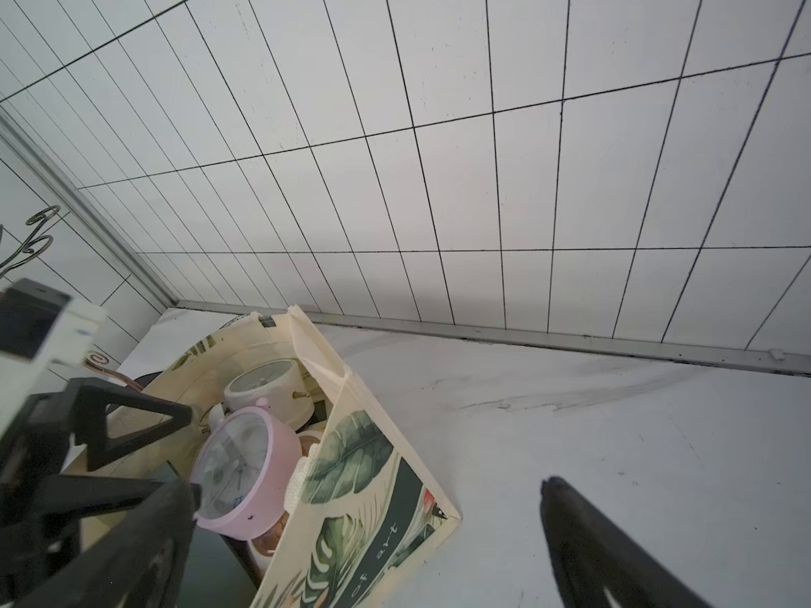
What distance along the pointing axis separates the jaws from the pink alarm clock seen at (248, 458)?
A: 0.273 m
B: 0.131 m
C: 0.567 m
B
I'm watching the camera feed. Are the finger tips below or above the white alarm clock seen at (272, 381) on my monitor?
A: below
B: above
A
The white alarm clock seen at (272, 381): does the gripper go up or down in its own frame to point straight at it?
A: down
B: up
A
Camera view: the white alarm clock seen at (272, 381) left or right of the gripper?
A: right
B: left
B
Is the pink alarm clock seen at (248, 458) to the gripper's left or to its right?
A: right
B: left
B
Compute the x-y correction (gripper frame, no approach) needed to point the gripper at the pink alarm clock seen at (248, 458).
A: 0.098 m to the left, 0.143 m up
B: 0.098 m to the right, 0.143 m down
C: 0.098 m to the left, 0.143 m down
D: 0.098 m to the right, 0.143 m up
C
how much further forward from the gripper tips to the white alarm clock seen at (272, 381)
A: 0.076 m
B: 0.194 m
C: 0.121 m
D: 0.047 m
B
